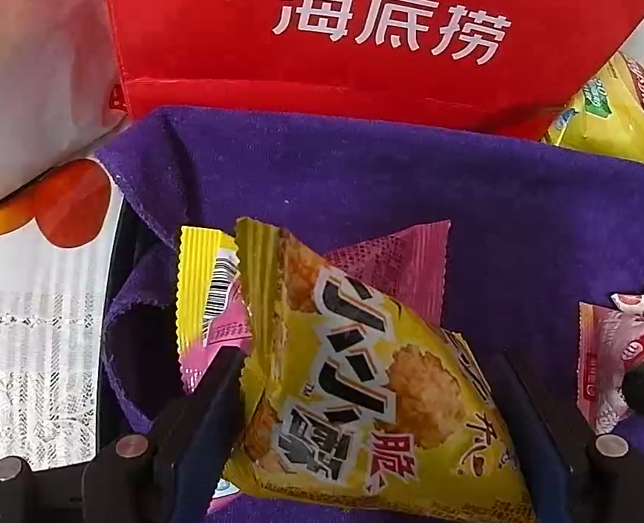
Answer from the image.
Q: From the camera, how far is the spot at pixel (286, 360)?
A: 9 cm.
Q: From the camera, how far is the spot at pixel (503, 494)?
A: 8 cm.
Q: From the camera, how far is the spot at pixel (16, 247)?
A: 18 cm.
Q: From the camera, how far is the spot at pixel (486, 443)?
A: 8 cm.
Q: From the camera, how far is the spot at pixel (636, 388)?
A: 13 cm.
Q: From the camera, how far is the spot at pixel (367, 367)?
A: 9 cm.
